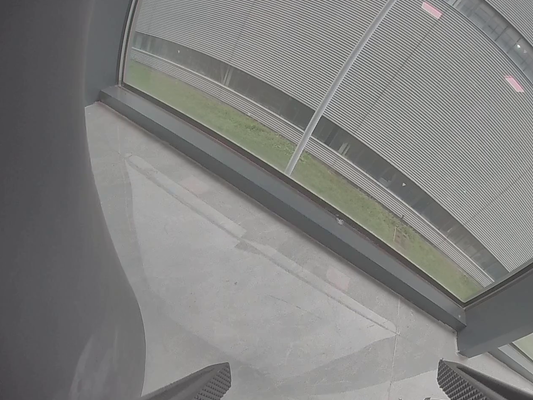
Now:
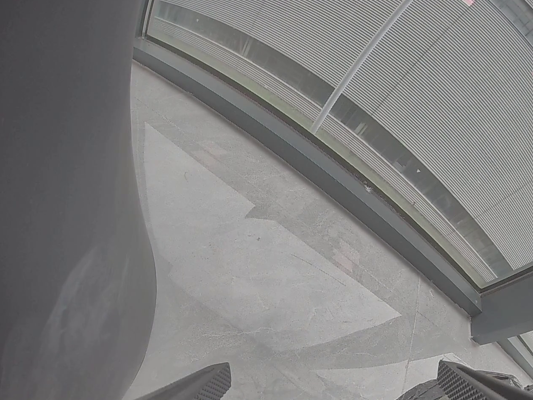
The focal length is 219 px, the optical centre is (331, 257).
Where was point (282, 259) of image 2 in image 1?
[259, 300]
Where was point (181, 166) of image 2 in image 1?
[161, 218]
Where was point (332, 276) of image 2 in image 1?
[308, 310]
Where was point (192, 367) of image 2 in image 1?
out of view
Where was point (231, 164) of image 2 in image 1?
[208, 211]
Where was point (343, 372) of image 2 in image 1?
out of view
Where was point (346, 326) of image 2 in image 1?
[324, 358]
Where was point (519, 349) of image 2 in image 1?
[512, 355]
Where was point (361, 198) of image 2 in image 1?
[333, 231]
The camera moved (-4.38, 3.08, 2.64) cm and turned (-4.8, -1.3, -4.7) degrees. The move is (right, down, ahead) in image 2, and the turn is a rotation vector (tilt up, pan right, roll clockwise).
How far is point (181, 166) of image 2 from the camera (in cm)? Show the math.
Same point in image 1: (161, 218)
Lens distortion: too large to triangulate
Estimated depth: about 32.0 cm
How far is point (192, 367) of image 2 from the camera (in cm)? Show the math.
Same point in image 1: out of view, so can't triangulate
Estimated depth: about 22.5 cm
